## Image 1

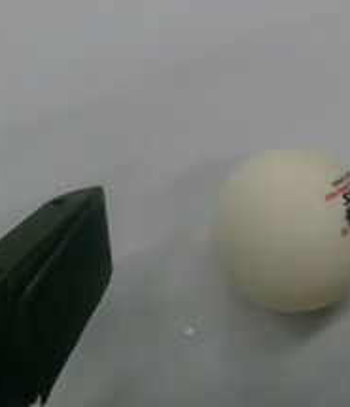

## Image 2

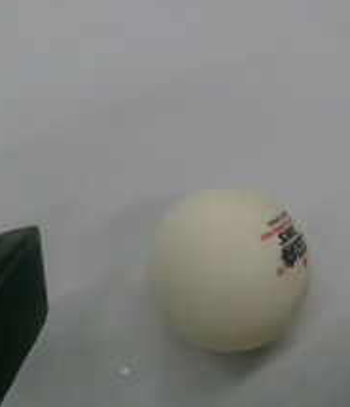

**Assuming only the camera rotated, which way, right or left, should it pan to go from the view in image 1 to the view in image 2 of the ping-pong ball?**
Right.

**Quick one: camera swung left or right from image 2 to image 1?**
Left.

